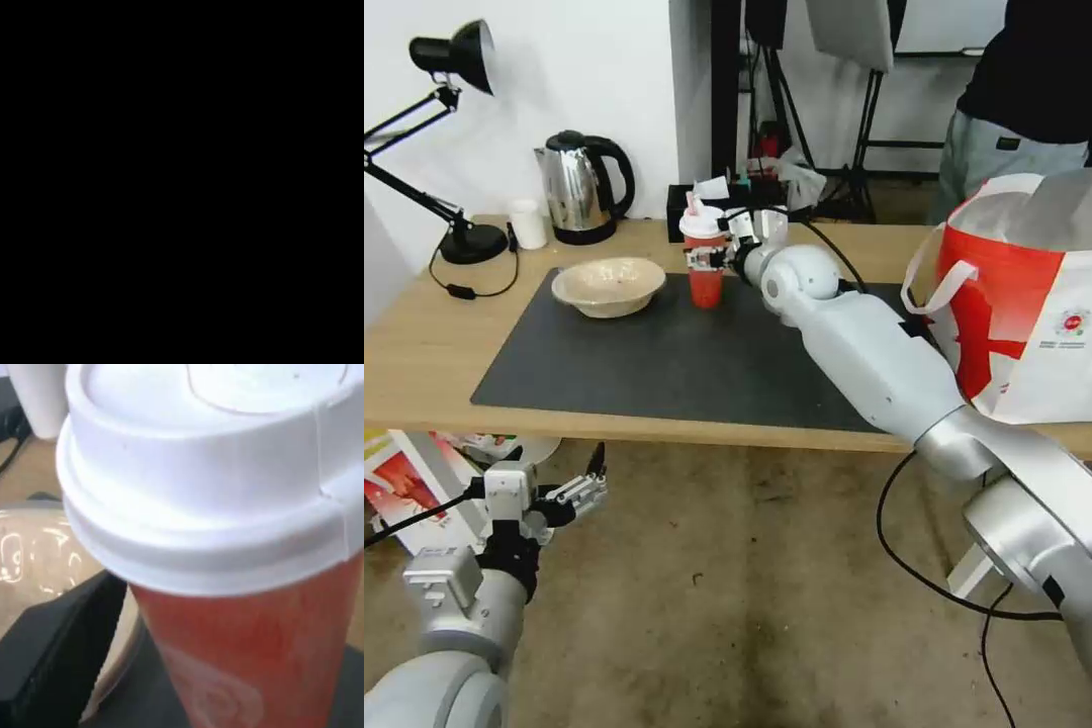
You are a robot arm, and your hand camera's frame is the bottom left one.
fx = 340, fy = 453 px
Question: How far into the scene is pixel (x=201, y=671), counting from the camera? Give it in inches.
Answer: 3.7 in, roughly.

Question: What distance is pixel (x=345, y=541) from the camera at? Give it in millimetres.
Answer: The camera is 59 mm from pixel (x=345, y=541).

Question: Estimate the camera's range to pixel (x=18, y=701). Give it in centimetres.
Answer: Around 7.4 cm.

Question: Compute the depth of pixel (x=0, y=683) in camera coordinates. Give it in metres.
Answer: About 0.077 m.

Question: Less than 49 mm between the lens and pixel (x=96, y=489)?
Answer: no

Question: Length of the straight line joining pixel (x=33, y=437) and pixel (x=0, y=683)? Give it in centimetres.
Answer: They're about 53.1 cm apart.

